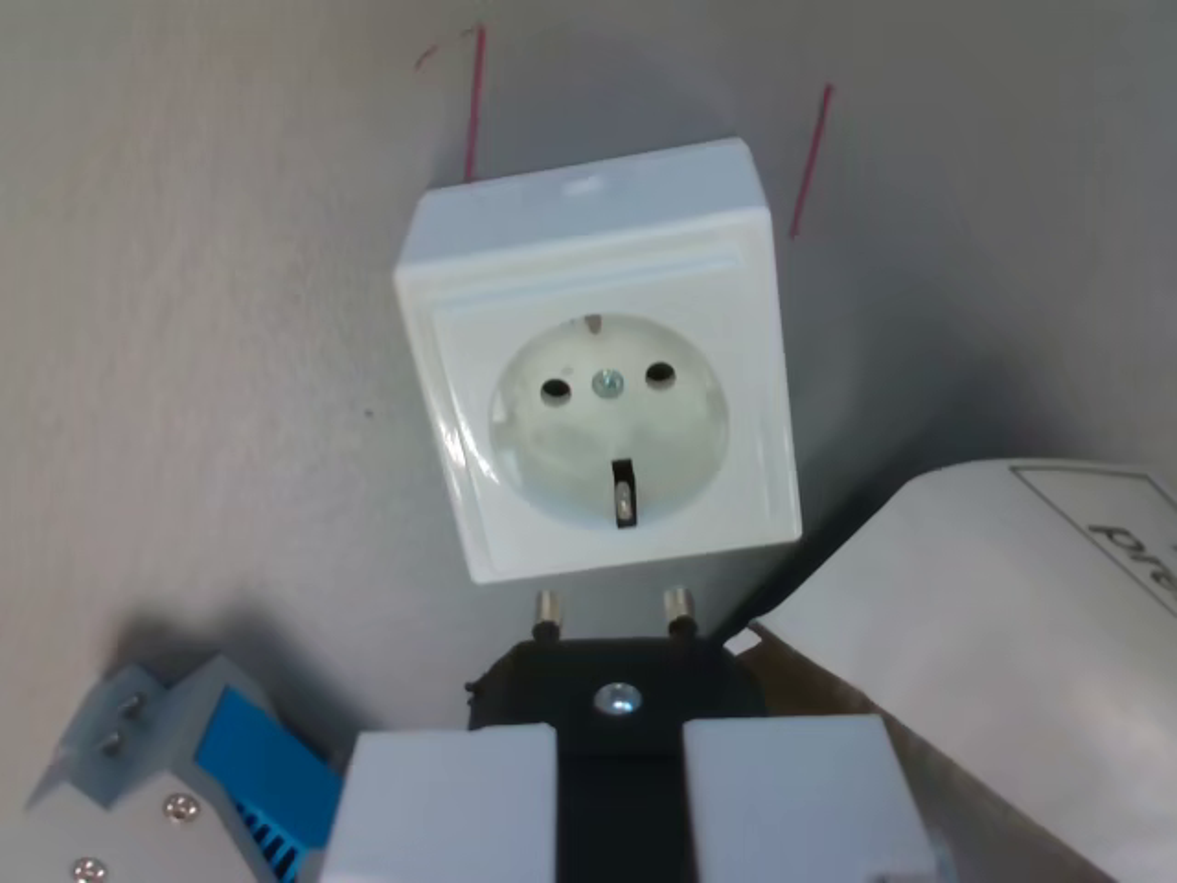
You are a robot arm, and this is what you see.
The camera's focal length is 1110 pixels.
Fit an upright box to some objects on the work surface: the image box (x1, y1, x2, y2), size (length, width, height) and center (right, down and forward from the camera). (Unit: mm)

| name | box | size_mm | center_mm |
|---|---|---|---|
| white power socket | [395, 140, 800, 583] | [61, 59, 52] | [3, -17, 206] |

